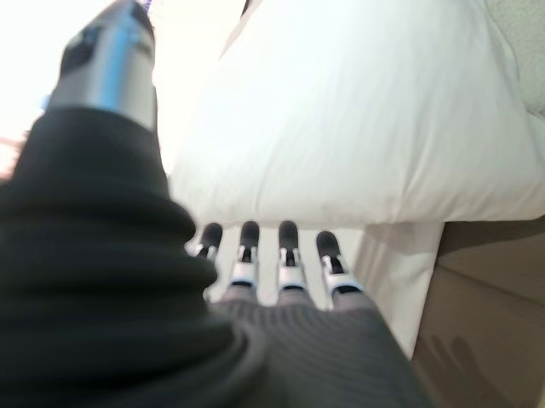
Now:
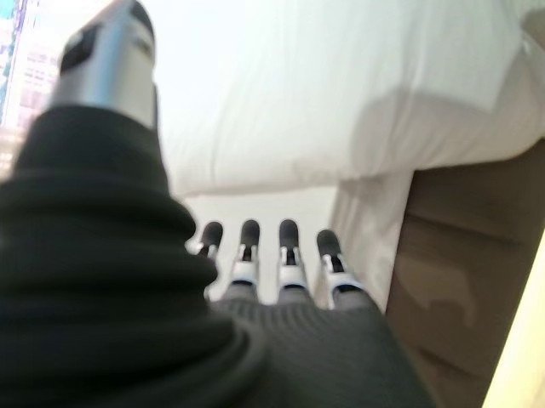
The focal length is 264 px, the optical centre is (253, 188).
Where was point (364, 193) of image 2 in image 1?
[392, 239]
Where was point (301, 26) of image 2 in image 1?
[335, 97]
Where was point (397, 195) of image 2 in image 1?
[426, 245]
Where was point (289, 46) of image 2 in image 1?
[324, 111]
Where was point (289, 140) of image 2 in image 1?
[319, 186]
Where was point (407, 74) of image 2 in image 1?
[420, 139]
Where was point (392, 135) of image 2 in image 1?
[407, 188]
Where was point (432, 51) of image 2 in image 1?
[443, 121]
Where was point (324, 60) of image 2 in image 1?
[351, 124]
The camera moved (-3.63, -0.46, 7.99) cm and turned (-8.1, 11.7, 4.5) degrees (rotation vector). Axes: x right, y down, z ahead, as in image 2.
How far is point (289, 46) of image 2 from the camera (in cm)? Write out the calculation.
Match in image 1: (324, 111)
Lens distortion: small
Without the rotation = (324, 111) rotated by (8.1, -11.7, -4.5) degrees = (263, 68)
Disparity in x = 263 - 289 = -26 px
Pixels from centre = 263 - 253 = 10 px
Depth = (focal length * move right - pixels from centre * move ahead) / disparity = (264 * (-3.63) - 10 * 7.99) / (-26) = (-958.32 - 79.9) / (-26) = -1038.22 / (-26) = 39.9 cm
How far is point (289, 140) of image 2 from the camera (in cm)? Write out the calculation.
Match in image 1: (319, 186)
Lens distortion: small
Without the rotation = (319, 186) rotated by (8.1, -11.7, -4.5) degrees = (262, 146)
Disparity in x = 262 - 289 = -27 px
Pixels from centre = 262 - 253 = 9 px
Depth = (focal length * move right - pixels from centre * move ahead) / disparity = (264 * (-3.63) - 9 * 7.99) / (-27) = (-958.32 - 71.91) / (-27) = -1030.23 / (-27) = 38.2 cm
